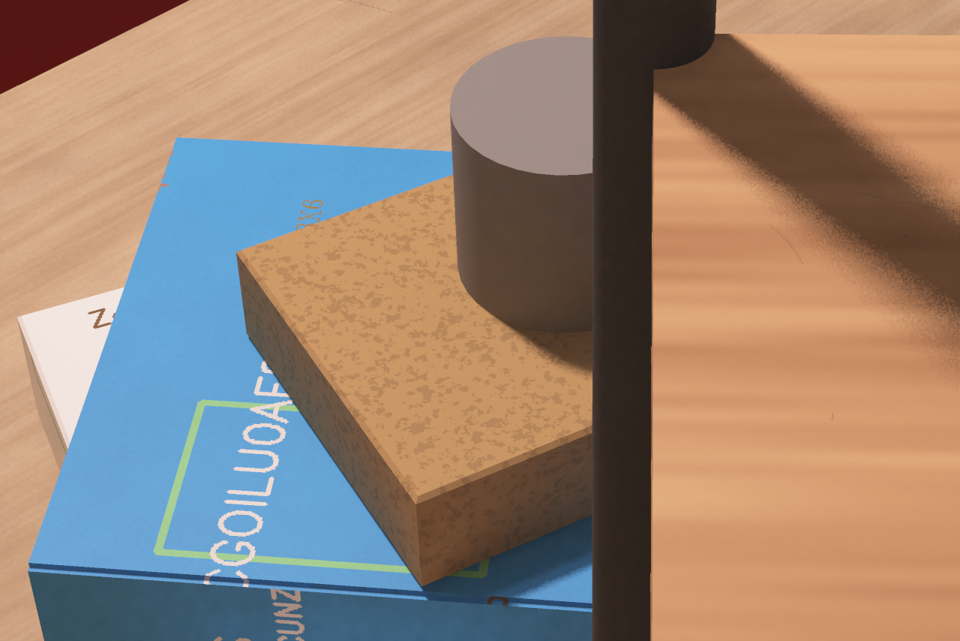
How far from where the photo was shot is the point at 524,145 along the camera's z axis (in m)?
0.389

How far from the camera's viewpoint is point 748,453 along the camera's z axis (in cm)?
19.7

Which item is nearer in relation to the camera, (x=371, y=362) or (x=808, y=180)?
(x=808, y=180)

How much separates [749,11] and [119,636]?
26.5 centimetres

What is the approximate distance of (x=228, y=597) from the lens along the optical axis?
0.397m

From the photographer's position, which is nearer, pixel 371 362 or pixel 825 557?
pixel 825 557

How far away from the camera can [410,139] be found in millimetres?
564

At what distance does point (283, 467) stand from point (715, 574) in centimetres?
23.3

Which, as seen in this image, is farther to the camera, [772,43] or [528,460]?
[528,460]

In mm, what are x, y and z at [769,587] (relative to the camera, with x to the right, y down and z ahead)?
(23, 21, 186)

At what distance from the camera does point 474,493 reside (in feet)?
1.259

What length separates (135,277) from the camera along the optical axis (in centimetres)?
45.2

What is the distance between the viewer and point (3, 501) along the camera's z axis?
1.576 ft

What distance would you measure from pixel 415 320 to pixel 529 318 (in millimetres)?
20

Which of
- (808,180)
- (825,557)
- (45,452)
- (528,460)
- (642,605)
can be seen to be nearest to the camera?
(825,557)

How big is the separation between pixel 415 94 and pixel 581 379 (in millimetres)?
194

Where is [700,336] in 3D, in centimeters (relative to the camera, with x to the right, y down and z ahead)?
(1.9, 0.1, 20.7)

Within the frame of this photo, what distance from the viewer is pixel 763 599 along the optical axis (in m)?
0.185

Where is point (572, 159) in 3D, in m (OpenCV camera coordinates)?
(0.015, -0.026, 0.386)

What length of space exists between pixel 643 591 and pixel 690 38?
8.1cm

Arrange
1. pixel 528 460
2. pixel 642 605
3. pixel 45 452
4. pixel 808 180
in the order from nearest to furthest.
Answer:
1. pixel 808 180
2. pixel 642 605
3. pixel 528 460
4. pixel 45 452

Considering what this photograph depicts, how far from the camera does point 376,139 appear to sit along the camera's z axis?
0.564 metres

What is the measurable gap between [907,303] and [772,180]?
2.0cm
